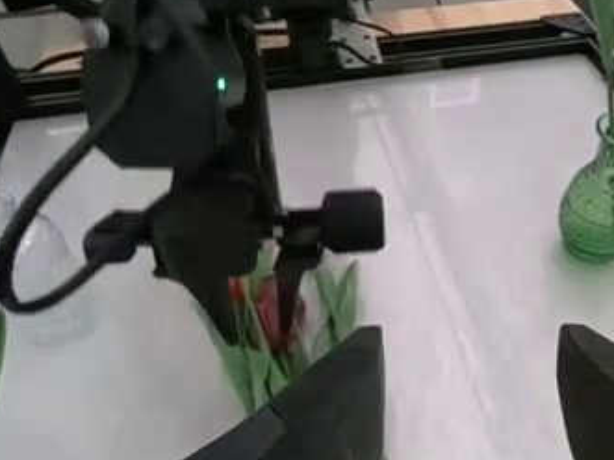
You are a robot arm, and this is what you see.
**Now find how far point (475, 305) is from point (509, 212). (in inches) A rough figure will do.**
5 inches.

**Now find how far point (86, 4) is from point (548, 38). (in inches) A rough figure will do.**
22 inches.

**Now find how far point (305, 8) is from point (188, 108). (in inches) A rough figure will do.**
19 inches.

**Compare the depth of point (501, 321) and point (305, 8); which is closer to the camera?**
Point (501, 321).

**Of point (475, 305) and point (188, 108), which has the smaller depth?**
Point (188, 108).

